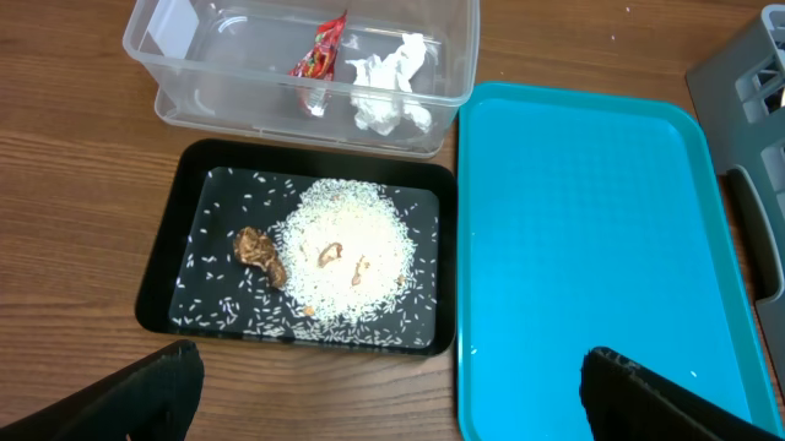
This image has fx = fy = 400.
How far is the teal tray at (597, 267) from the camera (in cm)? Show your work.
Actual size ≈ 29.9 cm
Opposite edges: (459, 262), (736, 262)
Size in the image = 736 - 459 = 277 px
Distance from the camera = focal length × actual size / size in the image = 400 × 29.9 / 277 = 43.2 cm
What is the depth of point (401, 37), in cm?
50.1
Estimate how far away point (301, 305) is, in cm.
37.3
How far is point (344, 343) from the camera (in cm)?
36.7
